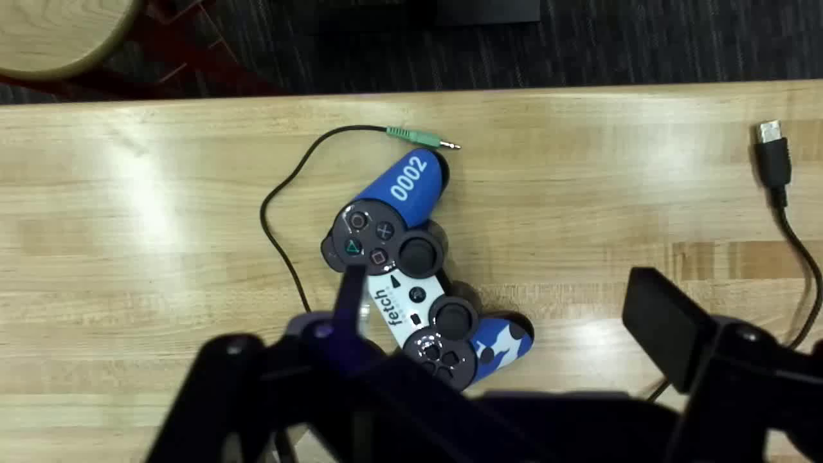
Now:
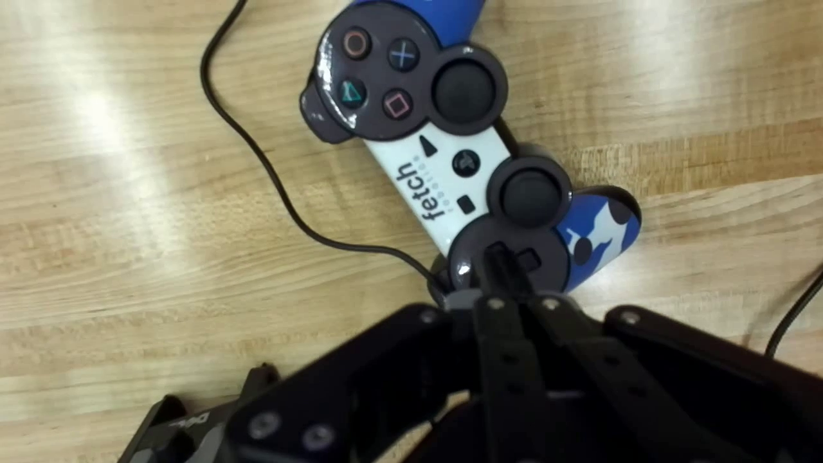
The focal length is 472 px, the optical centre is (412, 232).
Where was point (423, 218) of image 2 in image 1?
[389, 324]
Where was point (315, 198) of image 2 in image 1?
[322, 296]
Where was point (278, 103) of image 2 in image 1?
[307, 233]
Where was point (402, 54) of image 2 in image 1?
[384, 230]
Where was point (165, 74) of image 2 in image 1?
[237, 209]
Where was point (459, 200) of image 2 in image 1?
[411, 316]
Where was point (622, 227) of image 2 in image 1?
[518, 341]
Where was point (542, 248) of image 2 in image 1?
[460, 352]
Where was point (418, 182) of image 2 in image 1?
[387, 302]
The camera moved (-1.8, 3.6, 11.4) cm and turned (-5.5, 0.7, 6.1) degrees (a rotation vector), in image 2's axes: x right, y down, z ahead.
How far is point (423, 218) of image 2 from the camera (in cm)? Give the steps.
In image 1: (389, 324)
Lens distortion: small
Without the rotation = (389, 324) rotated by (5.5, -0.7, -6.1) degrees = (391, 280)
Shift in y = 280 − 218 = 62 px
Pixels from centre = 280 − 232 = 48 px
Depth = (focal length × move down − pixels from centre × move ahead) ÷ shift = (472 × 3.6 − 48 × 11.4) ÷ 62 = (1699.2 − 547.2) ÷ 62 = 1152 ÷ 62 = 18.6 cm
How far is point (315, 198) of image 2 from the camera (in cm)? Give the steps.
In image 1: (322, 296)
Lens distortion: small
Without the rotation = (322, 296) rotated by (5.5, -0.7, -6.1) degrees = (322, 260)
Shift in y = 260 − 198 = 62 px
Pixels from centre = 260 − 232 = 28 px
Depth = (focal length × move down − pixels from centre × move ahead) ÷ shift = (472 × 3.6 − 28 × 11.4) ÷ 62 = (1699.2 − 319.2) ÷ 62 = 1380 ÷ 62 = 22.3 cm
